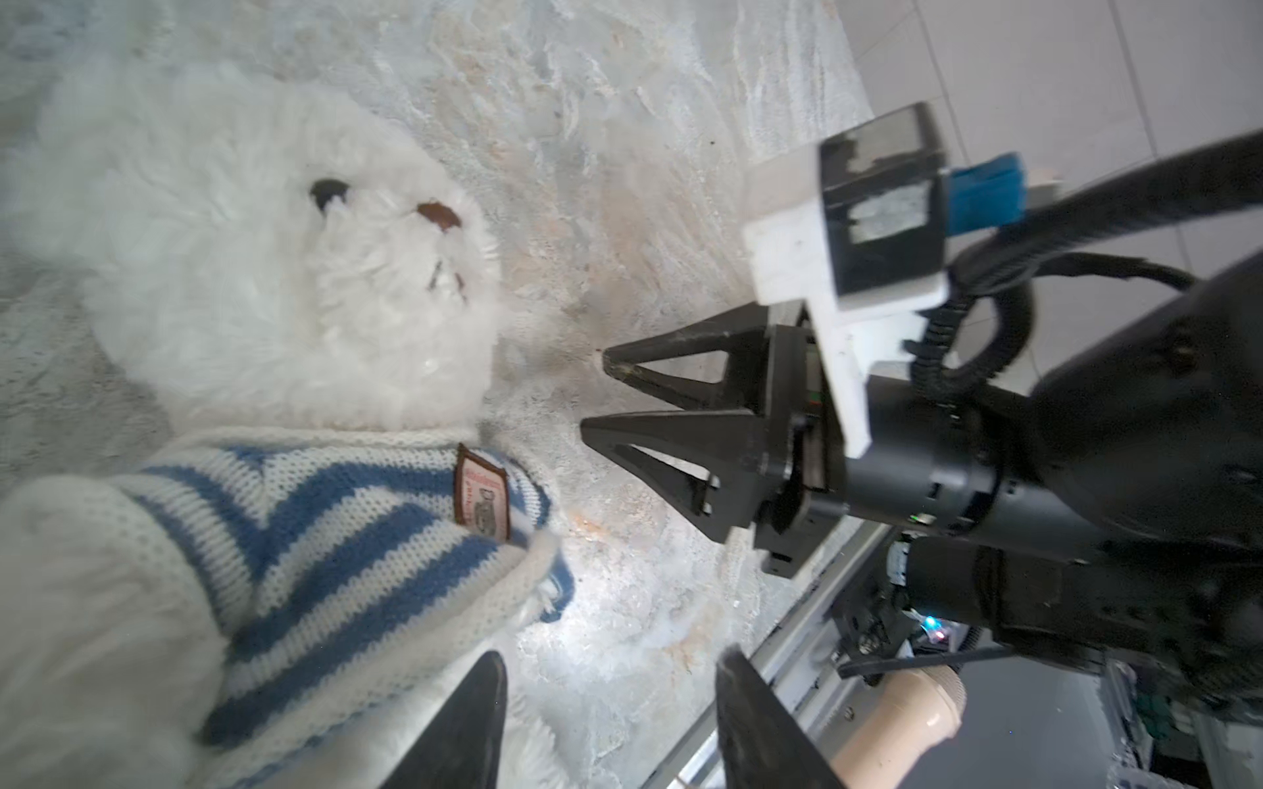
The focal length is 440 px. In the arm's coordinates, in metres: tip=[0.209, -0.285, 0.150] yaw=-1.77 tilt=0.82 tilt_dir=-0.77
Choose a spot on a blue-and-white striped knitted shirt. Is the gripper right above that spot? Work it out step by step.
Blue-and-white striped knitted shirt: at (348, 582)
Going straight down, the gripper lands at: (458, 587)
Error right in the image ≈ -0.049 m
Error up in the image ≈ 0.017 m
Image right, in the arm's axes = (cos(yaw), sin(yaw)) = (cos(-1.77), sin(-1.77)) = (-0.198, -0.980)
Image up, in the arm's axes = (-sin(yaw), cos(yaw)) = (0.980, -0.198)
Move = error right × image right + error up × image up = -0.049 × (-0.198, -0.980) + 0.017 × (0.980, -0.198) = (0.026, 0.045) m
Target = tip + move = (0.209, -0.285) + (0.026, 0.045) = (0.235, -0.240) m
Distance to move = √(0.026² + 0.045²) = 0.052 m
Lined up (within 0.02 m)? 0.052 ≥ 0.02, so no
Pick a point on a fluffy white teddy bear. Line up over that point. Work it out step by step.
Fluffy white teddy bear: at (252, 601)
Going straight down, the gripper lands at: (458, 587)
Error right in the image ≈ -0.067 m
Error up in the image ≈ 0.014 m, after correcting for the viewing angle (in raw pixels, the point is below the landing spot)
Image right, in the arm's axes = (cos(yaw), sin(yaw)) = (cos(-1.77), sin(-1.77)) = (-0.198, -0.980)
Image up, in the arm's axes = (-sin(yaw), cos(yaw)) = (0.980, -0.198)
Move = error right × image right + error up × image up = -0.067 × (-0.198, -0.980) + 0.014 × (0.980, -0.198) = (0.027, 0.063) m
Target = tip + move = (0.209, -0.285) + (0.027, 0.063) = (0.236, -0.222) m
Distance to move = √(0.027² + 0.063²) = 0.069 m
Lined up before moving (within 0.02 m)? 0.069 ≥ 0.02, so no
